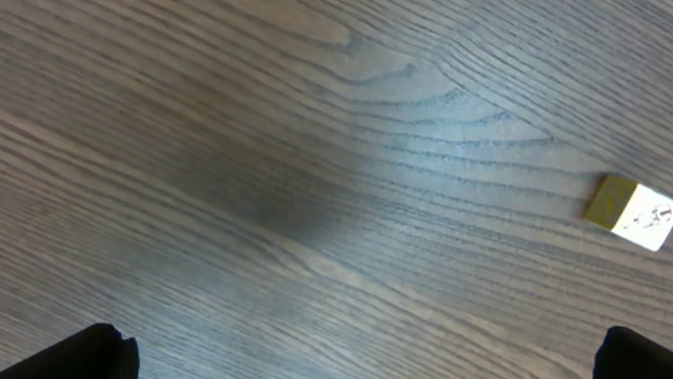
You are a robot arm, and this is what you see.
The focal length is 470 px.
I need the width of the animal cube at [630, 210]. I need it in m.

0.029m

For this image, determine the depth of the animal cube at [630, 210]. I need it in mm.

251mm

